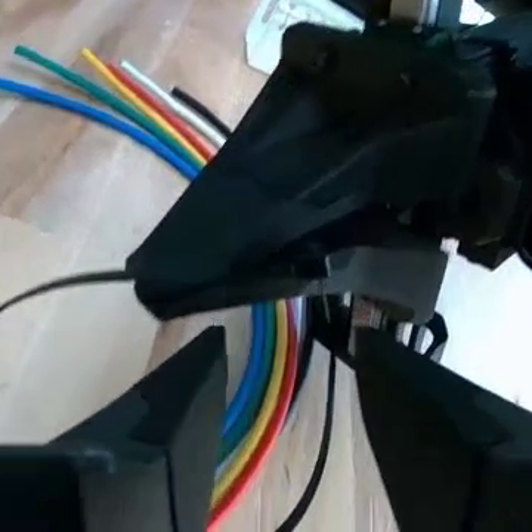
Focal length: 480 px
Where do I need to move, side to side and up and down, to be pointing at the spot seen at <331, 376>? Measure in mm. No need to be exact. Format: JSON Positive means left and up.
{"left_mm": -24, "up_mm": -61}

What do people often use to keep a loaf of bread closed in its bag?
A twist tie or clip

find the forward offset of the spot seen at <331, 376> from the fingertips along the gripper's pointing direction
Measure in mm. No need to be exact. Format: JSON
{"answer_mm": 82}

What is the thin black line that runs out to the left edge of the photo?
A black cable or wire

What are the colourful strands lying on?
They are lying on a pale wood-look surface.

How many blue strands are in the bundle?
One

